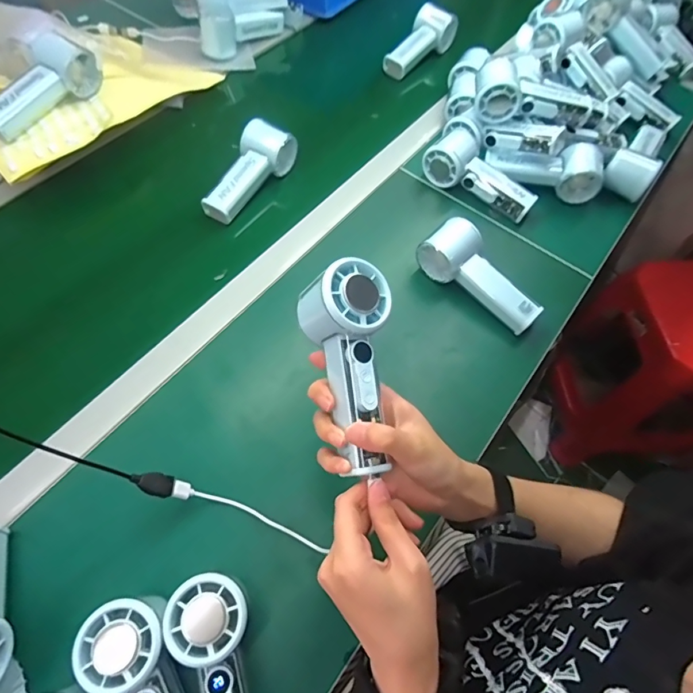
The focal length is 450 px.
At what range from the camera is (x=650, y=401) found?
39.53 inches

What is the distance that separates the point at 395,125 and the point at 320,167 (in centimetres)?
21.7

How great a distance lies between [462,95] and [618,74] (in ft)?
0.81

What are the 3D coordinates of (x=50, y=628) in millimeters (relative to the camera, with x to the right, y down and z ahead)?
(-237, 226, 363)

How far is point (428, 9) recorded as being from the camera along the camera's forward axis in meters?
0.77

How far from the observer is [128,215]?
76.8 centimetres

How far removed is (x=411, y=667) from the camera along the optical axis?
0.27m

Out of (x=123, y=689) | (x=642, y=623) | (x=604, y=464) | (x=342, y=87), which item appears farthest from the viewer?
(x=604, y=464)

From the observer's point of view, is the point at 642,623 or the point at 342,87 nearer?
the point at 642,623

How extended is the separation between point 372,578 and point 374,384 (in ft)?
0.40

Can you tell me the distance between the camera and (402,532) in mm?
292

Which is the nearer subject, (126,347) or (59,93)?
(59,93)

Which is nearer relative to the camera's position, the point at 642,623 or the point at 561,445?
the point at 642,623

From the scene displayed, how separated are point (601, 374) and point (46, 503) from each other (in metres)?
1.35

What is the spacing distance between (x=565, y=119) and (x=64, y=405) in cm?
90.8

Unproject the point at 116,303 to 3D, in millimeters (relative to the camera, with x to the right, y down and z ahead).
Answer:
(-413, -77, 814)

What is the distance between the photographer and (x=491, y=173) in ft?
1.95

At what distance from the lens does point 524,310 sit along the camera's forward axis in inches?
19.98

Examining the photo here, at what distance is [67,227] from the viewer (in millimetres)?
737

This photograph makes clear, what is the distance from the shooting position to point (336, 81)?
1.02 meters

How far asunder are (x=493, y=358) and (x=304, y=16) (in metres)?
0.73

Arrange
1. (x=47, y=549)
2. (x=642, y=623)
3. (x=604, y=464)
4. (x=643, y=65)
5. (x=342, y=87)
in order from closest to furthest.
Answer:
1. (x=642, y=623)
2. (x=47, y=549)
3. (x=643, y=65)
4. (x=342, y=87)
5. (x=604, y=464)

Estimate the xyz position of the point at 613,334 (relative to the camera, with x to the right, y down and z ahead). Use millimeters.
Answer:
(699, -32, 1186)
